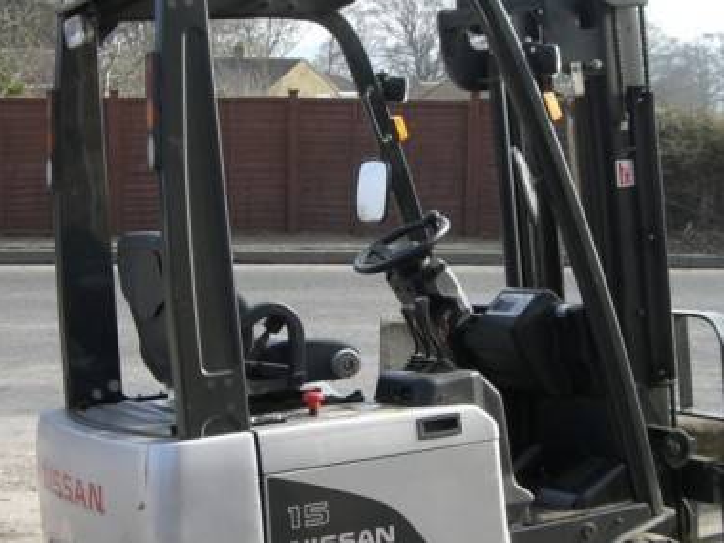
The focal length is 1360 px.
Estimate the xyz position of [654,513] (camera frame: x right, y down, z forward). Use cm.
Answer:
(99, 82, 455)

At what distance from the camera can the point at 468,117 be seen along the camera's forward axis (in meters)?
23.0

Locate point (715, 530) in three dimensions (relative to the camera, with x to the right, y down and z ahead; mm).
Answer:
(1603, 1174, 6098)

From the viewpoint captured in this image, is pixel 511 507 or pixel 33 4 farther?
pixel 33 4

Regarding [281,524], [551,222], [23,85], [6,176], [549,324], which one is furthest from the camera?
[23,85]

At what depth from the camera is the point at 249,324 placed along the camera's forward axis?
415 centimetres

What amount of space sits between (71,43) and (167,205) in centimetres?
104

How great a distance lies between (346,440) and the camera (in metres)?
3.81

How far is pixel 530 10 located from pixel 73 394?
2105mm

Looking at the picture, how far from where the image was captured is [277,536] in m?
3.70

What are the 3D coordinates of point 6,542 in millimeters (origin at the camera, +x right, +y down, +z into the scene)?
(-1619, 1232, 6162)

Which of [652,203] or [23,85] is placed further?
[23,85]

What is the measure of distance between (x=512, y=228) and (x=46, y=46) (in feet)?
96.7

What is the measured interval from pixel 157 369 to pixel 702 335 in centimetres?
833

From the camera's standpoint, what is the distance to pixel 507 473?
13.9ft

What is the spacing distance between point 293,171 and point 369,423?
64.8 feet

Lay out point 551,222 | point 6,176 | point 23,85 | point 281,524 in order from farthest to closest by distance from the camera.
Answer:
point 23,85 → point 6,176 → point 551,222 → point 281,524

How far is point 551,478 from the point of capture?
4.72 m

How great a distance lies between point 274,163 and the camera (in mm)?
23571

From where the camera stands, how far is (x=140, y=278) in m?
4.08

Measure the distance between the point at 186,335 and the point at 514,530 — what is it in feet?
4.22

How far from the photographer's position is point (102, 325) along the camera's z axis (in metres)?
4.51

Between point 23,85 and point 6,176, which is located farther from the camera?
point 23,85
